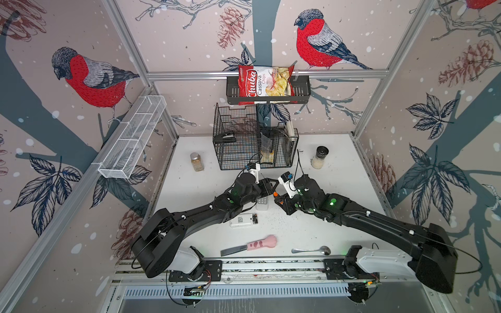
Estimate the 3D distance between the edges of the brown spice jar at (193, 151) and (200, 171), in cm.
12.6
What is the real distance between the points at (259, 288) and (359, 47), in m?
1.11
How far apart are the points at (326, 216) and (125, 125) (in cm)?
82.2
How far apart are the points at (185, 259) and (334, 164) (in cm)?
87.7
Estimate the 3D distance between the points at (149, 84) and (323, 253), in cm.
113.6
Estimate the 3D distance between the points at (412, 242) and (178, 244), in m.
0.53
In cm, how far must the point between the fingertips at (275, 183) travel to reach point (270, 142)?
25.0
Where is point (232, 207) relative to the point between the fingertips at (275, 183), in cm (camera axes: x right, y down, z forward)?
-16.2, 4.6, -19.5
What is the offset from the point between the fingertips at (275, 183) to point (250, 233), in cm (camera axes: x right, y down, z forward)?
-10.8, 23.1, 3.8
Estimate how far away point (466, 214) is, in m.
0.61
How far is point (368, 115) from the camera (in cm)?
113.9
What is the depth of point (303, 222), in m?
0.88
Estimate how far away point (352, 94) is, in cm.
106.6
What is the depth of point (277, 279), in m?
0.73
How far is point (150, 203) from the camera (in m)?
0.99
